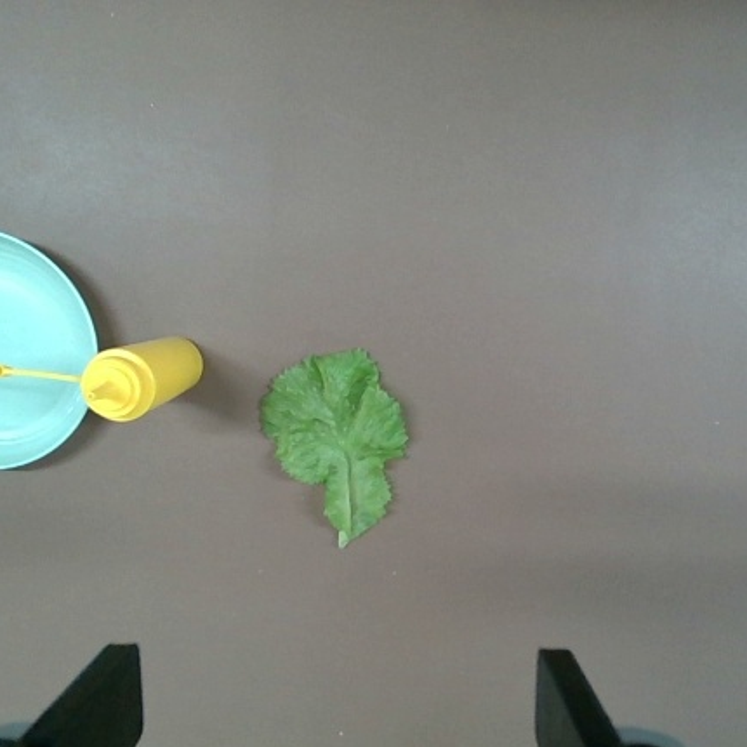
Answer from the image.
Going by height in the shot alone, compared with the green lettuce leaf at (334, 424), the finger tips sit lower.
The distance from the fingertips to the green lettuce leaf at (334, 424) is 414mm.
